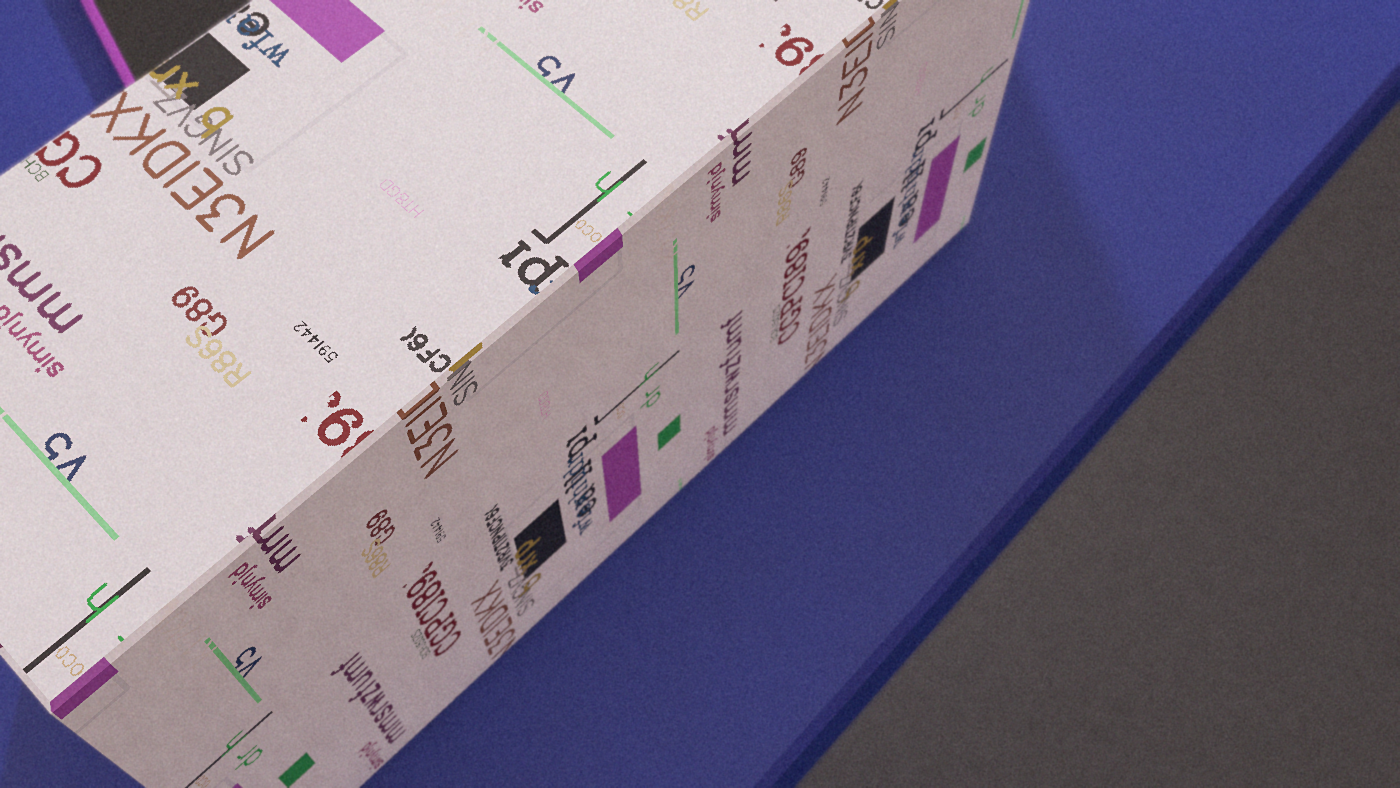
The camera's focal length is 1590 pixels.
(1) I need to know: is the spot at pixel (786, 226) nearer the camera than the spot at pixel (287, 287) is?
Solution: No
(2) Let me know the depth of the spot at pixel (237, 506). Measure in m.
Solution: 0.180
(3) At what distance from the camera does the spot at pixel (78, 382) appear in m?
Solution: 0.187
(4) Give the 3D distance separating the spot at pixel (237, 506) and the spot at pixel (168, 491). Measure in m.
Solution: 0.008
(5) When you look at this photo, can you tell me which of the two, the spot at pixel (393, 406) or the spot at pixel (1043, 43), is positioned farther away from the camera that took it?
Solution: spot at pixel (1043, 43)
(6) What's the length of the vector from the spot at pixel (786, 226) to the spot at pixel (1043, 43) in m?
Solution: 0.120
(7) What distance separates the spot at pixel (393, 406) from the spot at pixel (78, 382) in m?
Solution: 0.037
